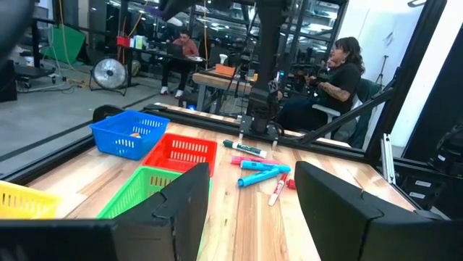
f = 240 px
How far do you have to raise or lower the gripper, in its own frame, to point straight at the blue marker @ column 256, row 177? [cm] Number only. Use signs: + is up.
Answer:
-19.7
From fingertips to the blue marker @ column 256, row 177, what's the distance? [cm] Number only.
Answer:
38.3
